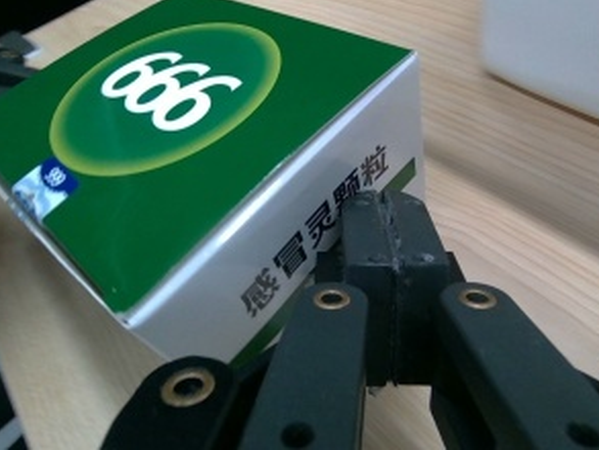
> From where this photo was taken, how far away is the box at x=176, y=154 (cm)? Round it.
About 10 cm from the camera.
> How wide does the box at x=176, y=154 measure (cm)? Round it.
9 cm or so.
